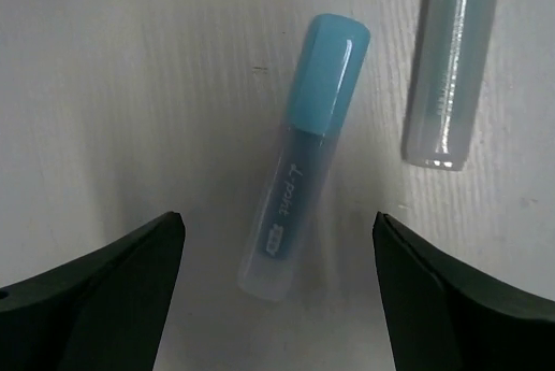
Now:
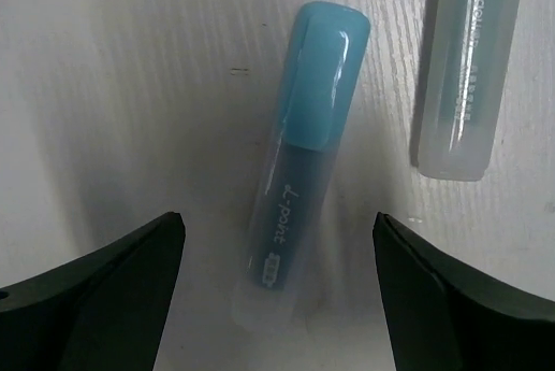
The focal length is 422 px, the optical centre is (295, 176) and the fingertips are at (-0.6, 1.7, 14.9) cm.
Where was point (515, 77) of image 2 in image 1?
[493, 86]
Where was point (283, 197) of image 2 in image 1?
[289, 175]
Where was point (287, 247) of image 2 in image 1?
[290, 220]
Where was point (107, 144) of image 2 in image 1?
[143, 136]
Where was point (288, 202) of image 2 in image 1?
[293, 179]
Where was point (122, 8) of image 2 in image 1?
[168, 14]
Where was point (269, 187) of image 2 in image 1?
[278, 168]
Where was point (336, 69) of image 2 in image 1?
[340, 68]
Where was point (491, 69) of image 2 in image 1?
[470, 75]
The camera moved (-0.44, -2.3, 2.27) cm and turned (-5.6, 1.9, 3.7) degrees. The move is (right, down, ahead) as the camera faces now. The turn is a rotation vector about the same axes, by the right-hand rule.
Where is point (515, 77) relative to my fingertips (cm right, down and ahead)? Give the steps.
In image 1: (493, 86)
Lens distortion: small
Without the rotation = (493, 86) rotated by (5.6, -1.9, -3.7) degrees = (474, 31)
Disparity in y = 31 - 77 = -46 px
Pixels from centre = 31 - 176 = -145 px
Depth = (focal length * move down - pixels from centre * move ahead) / disparity = (422 * (-2.3) - (-145) * 2.27) / (-46) = (-970.6 - (-329.15)) / (-46) = -641.45 / (-46) = 13.9 cm
Right of the camera = (x - centre x) * depth / focal length = (515 - 295) * 13.9 / 422 = 7.2 cm
Down from the camera = (y - centre y) * depth / focal length = (77 - 176) * 13.9 / 422 = -3.3 cm
From the fingertips = (right, down, depth) - fingertips = (7.2, -3.3, 13.9) - (-0.6, 1.7, 14.9) = (7.8, -5.0, -1.0) cm
Between the fingers? no
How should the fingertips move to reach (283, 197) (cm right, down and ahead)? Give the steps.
In image 1: (289, 175)
Lens distortion: small
Without the rotation = (289, 175) rotated by (5.6, -1.9, -3.7) degrees = (274, 134)
Disparity in y = 134 - 197 = -63 px
Pixels from centre = 134 - 176 = -42 px
Depth = (focal length * move down - pixels from centre * move ahead) / disparity = (422 * (-2.3) - (-42) * 2.27) / (-63) = (-970.6 - (-95.34)) / (-63) = -875.26 / (-63) = 13.9 cm
Right of the camera = (x - centre x) * depth / focal length = (283 - 295) * 13.9 / 422 = -0.4 cm
Down from the camera = (y - centre y) * depth / focal length = (197 - 176) * 13.9 / 422 = 0.7 cm
From the fingertips = (right, down, depth) - fingertips = (-0.4, 0.7, 13.9) - (-0.6, 1.7, 14.9) = (0.2, -1.0, -1.0) cm
Between the fingers? maybe
